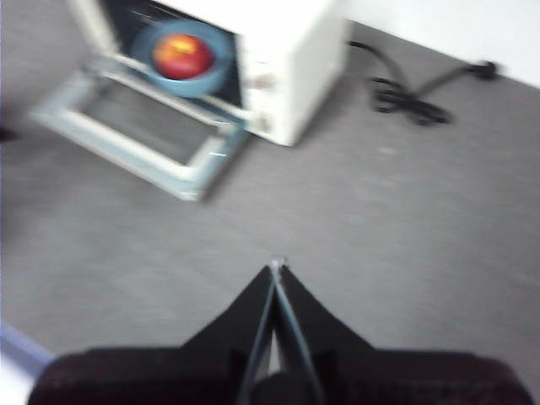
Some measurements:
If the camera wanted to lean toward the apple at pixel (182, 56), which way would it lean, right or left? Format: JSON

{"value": "left"}

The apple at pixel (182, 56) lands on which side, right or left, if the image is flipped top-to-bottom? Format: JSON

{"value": "left"}

